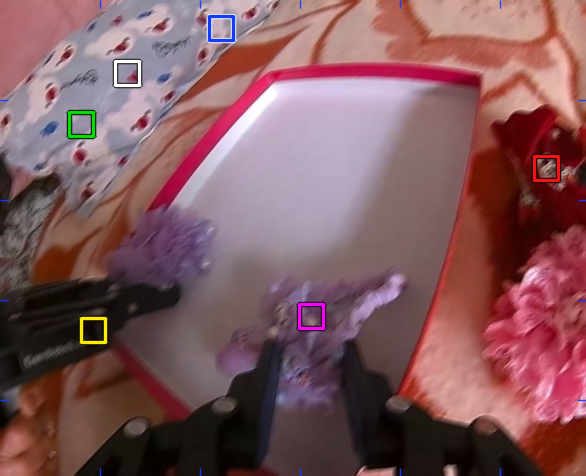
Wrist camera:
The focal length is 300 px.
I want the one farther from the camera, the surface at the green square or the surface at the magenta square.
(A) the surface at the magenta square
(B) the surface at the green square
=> B
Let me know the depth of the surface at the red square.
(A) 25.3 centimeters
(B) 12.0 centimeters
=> B
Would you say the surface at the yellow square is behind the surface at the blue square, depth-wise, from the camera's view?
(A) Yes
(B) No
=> B
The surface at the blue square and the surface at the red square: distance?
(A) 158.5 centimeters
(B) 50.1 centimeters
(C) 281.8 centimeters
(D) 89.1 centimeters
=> B
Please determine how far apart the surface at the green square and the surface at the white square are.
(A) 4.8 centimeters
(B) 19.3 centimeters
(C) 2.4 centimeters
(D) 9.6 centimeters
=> D
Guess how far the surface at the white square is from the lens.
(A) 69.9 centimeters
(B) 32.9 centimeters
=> B
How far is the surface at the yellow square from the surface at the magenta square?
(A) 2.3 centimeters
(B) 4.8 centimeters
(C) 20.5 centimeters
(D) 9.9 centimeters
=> D
